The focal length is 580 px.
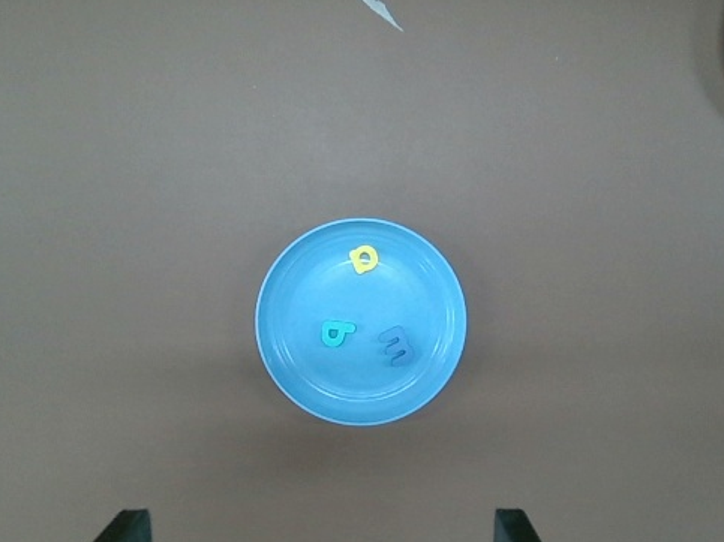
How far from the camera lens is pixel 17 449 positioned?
56.5cm

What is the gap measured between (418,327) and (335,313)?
0.082m

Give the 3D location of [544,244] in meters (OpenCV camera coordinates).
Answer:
(0.179, -0.025, 0.570)

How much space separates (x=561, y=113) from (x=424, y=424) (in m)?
0.332

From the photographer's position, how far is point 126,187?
0.554 metres

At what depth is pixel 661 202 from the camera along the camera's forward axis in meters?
0.572

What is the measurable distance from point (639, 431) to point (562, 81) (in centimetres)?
35.8

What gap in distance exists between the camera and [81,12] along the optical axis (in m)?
0.544

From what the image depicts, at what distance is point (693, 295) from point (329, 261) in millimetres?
365

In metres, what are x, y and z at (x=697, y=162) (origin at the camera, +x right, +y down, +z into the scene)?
(0.328, -0.106, 0.571)

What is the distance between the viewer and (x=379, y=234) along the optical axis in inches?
21.67

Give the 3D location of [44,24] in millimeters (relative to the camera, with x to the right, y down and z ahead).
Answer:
(-293, -227, 544)

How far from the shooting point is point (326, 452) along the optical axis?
1.886 feet

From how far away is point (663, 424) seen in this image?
1.918ft

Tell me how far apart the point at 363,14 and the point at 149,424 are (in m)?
0.446

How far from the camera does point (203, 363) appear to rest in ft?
1.857

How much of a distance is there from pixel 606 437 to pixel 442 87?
15.20 inches

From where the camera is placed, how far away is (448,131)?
56.1 centimetres
